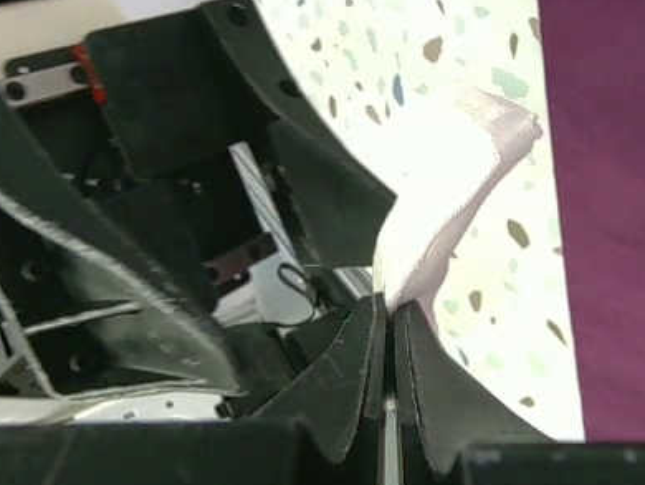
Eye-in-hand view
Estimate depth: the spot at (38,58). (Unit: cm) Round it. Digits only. 22
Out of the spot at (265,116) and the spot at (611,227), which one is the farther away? spot at (611,227)
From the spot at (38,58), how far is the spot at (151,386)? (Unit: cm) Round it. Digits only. 11
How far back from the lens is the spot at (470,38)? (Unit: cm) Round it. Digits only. 33
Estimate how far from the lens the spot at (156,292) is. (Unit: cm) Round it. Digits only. 16
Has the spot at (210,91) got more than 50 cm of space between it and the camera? nope
